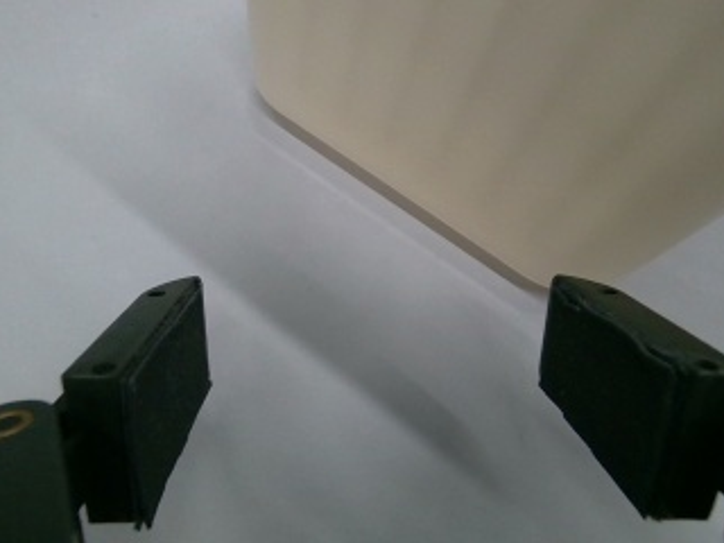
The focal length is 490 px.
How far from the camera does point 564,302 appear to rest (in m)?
0.090

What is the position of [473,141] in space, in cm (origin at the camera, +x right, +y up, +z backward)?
(2.6, 3.1, -11.8)

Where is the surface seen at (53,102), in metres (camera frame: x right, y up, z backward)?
(-0.093, 0.051, -0.142)

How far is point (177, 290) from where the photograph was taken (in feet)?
0.264

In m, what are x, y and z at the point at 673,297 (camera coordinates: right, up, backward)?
(0.102, -0.009, -0.167)

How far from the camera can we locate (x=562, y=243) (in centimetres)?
12.5

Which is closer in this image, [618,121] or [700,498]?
[700,498]

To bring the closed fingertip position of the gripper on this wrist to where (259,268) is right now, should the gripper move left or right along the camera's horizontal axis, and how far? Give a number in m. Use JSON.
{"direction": "left", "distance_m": 0.030}

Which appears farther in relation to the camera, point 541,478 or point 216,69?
point 216,69

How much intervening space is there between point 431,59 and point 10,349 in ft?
0.373

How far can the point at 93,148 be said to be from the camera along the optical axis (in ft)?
0.450

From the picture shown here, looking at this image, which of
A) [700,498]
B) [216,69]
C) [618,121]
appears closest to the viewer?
[700,498]

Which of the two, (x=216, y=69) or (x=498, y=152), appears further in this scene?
(x=216, y=69)

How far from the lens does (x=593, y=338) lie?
0.083 meters

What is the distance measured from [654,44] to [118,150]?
0.432ft

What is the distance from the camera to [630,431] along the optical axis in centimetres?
7.6

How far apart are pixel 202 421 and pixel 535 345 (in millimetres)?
92

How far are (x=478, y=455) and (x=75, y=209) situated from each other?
12.1 cm

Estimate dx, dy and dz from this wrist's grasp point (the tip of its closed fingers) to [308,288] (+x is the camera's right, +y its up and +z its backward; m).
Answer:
(-0.016, 0.002, -0.019)

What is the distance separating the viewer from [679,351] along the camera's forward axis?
0.071 meters

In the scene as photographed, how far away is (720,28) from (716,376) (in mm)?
54

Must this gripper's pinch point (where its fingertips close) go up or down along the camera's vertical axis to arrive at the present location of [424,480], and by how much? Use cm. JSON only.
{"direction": "down", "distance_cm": 4.2}

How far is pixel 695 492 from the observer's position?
0.237 ft

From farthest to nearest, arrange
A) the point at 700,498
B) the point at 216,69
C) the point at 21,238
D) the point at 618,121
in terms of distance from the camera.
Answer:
the point at 216,69 → the point at 21,238 → the point at 618,121 → the point at 700,498

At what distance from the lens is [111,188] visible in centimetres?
13.2

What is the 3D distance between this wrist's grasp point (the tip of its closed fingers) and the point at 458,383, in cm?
3.6
